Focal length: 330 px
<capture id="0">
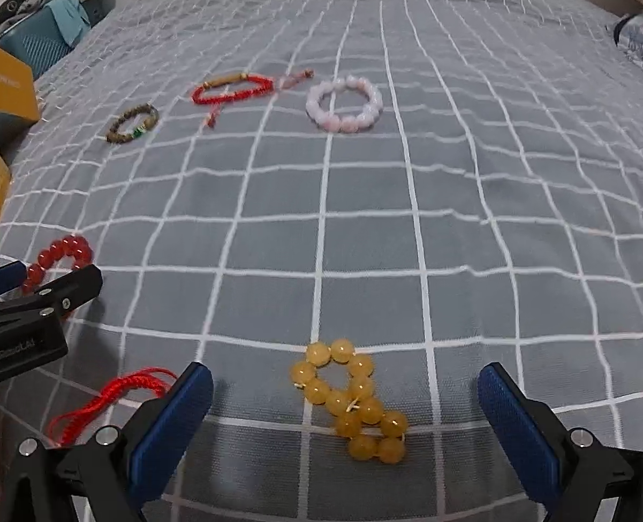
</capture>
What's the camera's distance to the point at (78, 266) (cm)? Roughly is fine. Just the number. 18
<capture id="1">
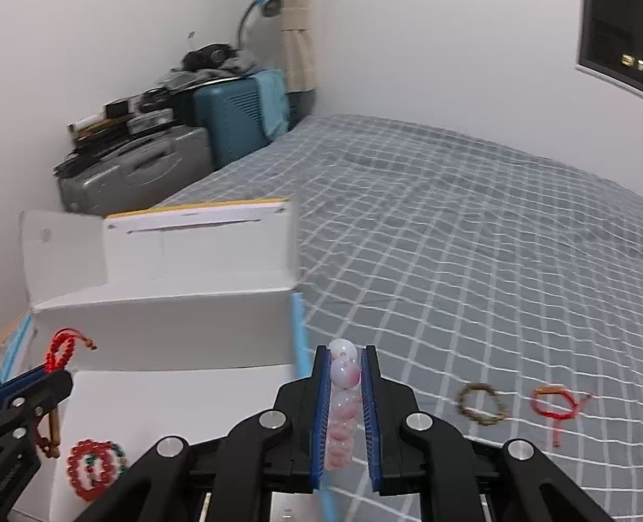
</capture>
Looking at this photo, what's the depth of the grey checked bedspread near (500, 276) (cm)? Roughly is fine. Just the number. 55
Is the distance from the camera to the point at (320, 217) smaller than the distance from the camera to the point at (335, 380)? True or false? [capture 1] false
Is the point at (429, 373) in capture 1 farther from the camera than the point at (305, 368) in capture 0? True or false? true
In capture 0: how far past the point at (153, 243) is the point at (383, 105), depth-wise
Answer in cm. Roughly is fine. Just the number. 5
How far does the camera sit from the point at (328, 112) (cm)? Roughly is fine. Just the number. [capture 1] 126
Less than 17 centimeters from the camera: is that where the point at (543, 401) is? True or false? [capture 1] false
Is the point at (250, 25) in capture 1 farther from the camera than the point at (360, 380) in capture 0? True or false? true
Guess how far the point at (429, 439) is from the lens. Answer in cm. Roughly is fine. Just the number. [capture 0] 11
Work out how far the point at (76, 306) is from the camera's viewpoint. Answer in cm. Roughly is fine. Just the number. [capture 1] 29
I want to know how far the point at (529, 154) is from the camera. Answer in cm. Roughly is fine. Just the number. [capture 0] 20
